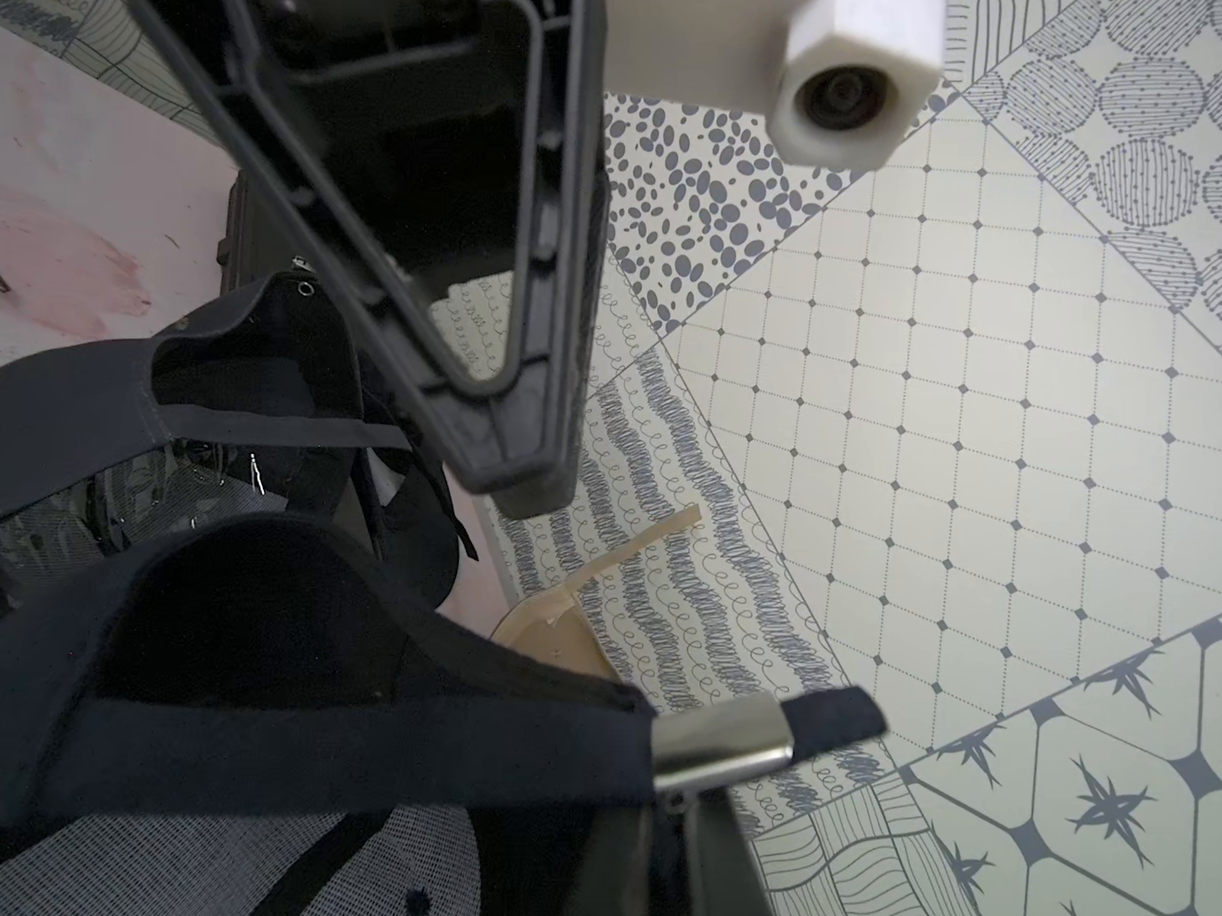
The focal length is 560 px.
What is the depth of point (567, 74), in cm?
8.4
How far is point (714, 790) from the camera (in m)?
0.078
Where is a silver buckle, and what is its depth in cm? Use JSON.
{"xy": [722, 743], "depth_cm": 7.7}
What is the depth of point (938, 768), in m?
0.424
